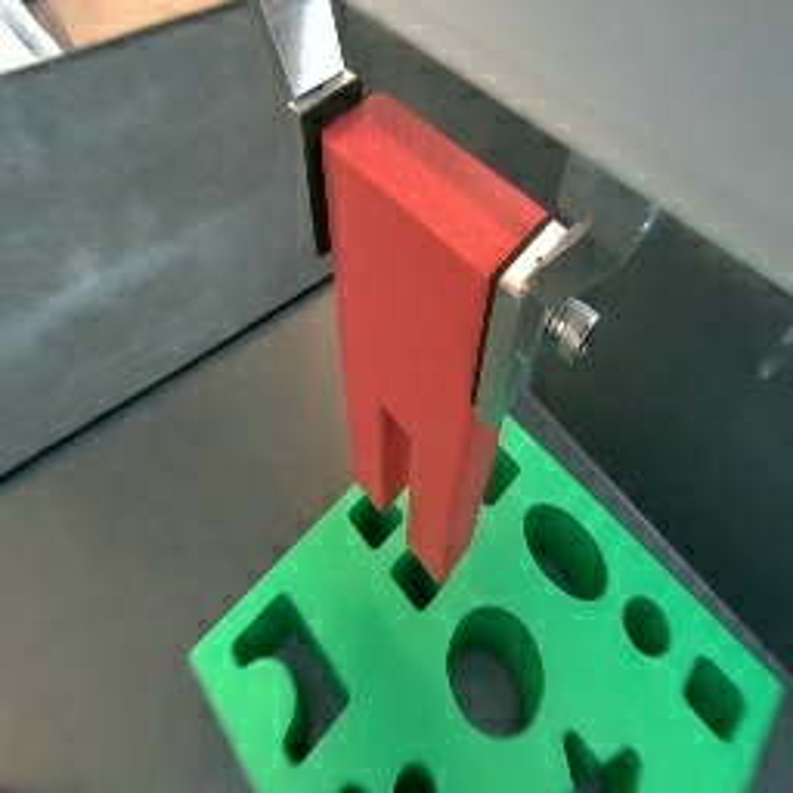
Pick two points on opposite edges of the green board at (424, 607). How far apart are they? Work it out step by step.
Physical size ≈ 27.3 cm
Edge pixels: (233, 607), (704, 607)
Size in pixels = 704 - 233 = 471 px
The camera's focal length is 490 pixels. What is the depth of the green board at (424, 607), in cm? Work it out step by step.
Distance from the camera = focal length × physical size / size in pixels = 490 × 27.3 / 471 = 28.4 cm
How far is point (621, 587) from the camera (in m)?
0.284
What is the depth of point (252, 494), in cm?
36.7
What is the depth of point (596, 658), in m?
0.265
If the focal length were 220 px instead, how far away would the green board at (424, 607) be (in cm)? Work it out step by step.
Distance from the camera = focal length × physical size / size in pixels = 220 × 27.3 / 471 = 12.8 cm
